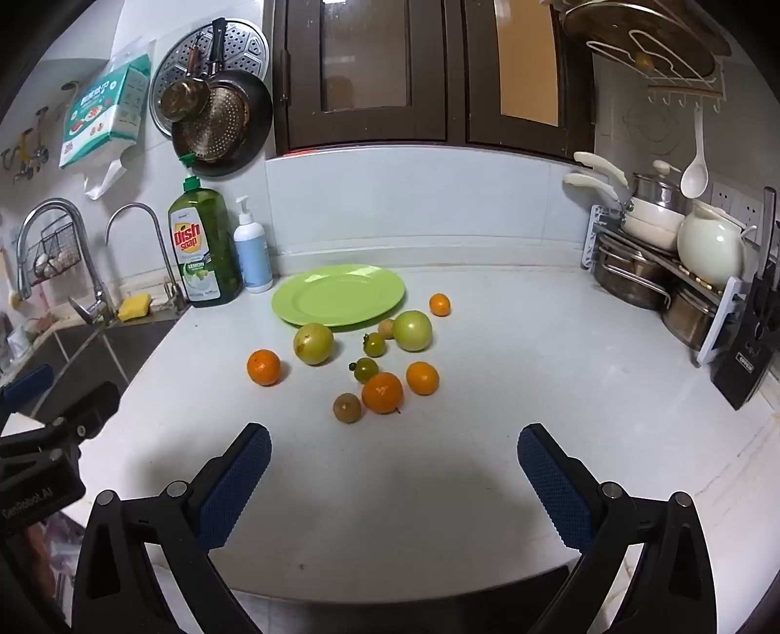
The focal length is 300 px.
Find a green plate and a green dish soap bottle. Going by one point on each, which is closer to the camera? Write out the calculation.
Green plate: pixel (342, 293), depth ≈ 50.3 cm
Green dish soap bottle: pixel (199, 223), depth ≈ 40.9 cm
Comparison: 40.9 < 50.3
Closer: green dish soap bottle
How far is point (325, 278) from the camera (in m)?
0.545
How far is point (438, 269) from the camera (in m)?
0.601
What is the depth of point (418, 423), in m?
0.283
